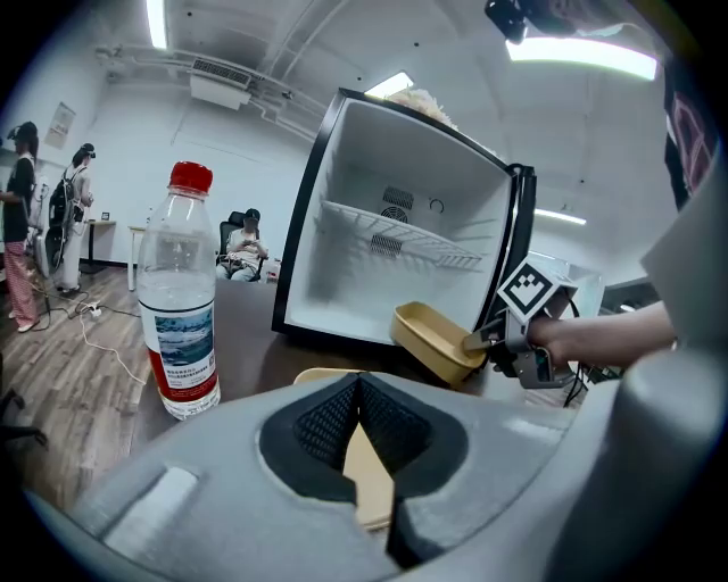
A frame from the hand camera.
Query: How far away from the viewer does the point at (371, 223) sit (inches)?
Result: 13.8 inches.
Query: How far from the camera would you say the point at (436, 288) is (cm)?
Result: It's roughly 49.3 centimetres from the lens.
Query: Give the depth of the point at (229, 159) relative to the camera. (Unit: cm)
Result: About 200.5 centimetres from the camera.
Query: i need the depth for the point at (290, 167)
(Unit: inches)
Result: Estimated at 104.3 inches.
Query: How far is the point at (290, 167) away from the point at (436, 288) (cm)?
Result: About 342.7 centimetres.
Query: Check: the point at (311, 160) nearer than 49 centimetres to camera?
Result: Yes.
